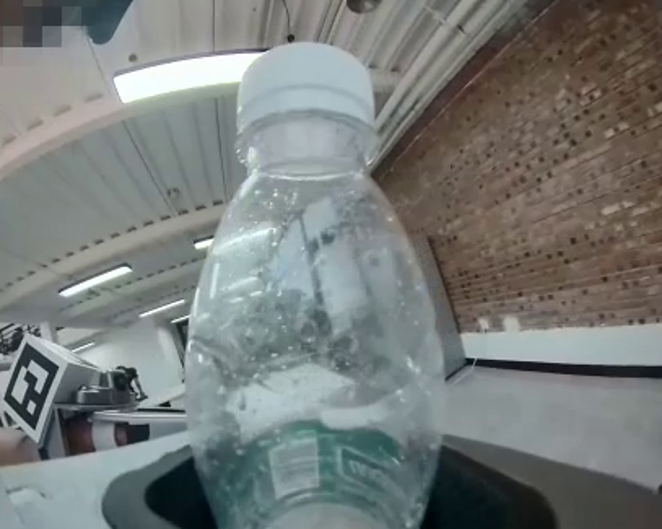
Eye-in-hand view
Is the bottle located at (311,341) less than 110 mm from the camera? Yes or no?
yes

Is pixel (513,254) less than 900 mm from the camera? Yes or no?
no

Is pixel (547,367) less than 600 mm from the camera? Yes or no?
no

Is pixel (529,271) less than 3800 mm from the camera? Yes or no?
yes

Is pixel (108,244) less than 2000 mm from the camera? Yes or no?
no

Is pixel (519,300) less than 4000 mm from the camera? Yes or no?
yes

